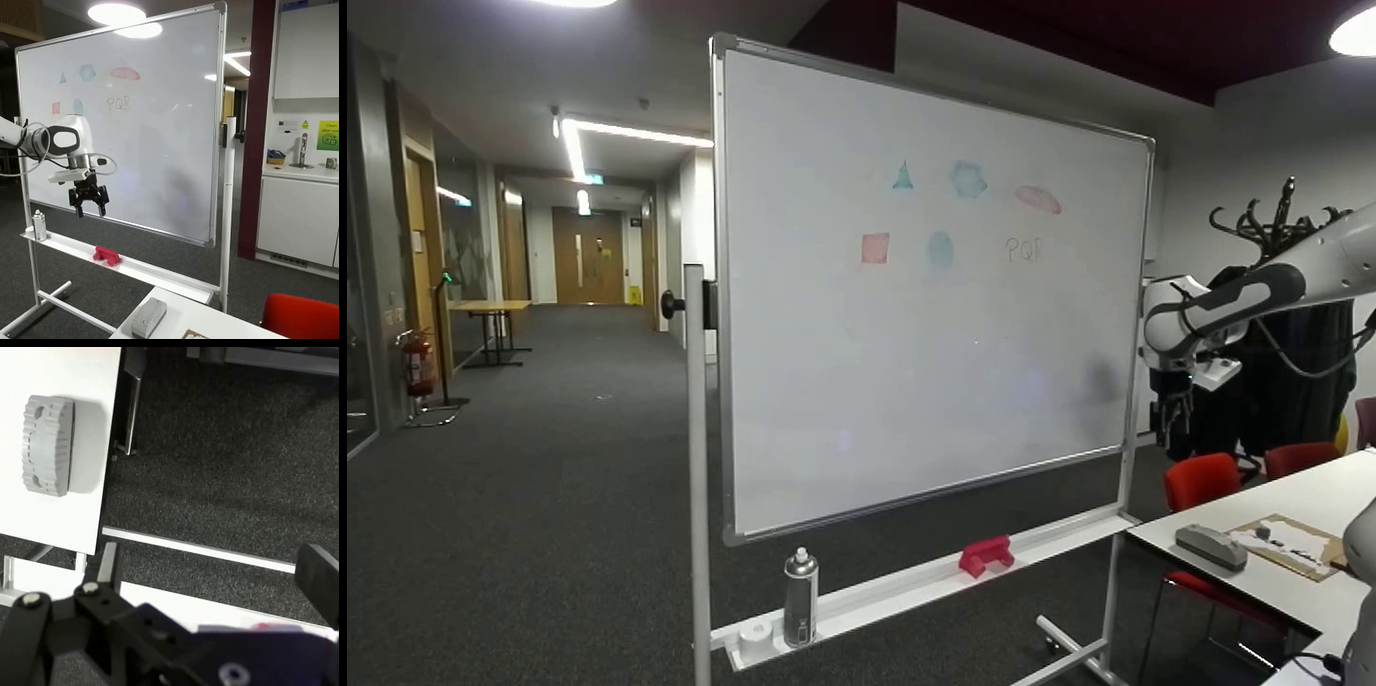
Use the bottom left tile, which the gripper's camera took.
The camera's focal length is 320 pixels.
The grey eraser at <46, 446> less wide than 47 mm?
no

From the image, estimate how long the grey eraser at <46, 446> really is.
about 132 mm

